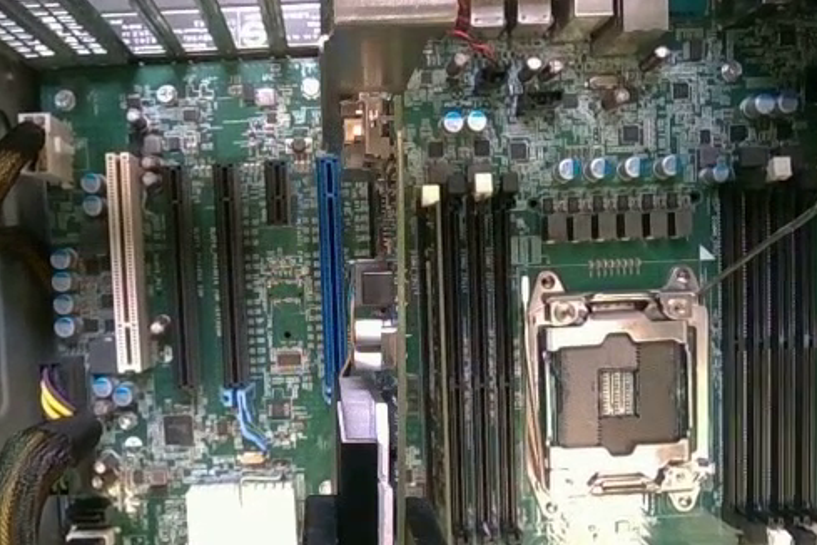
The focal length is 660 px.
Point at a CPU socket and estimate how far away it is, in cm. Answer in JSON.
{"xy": [619, 390], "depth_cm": 27.1}
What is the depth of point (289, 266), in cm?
26.8
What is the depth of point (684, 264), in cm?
26.9
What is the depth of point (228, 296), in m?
0.268
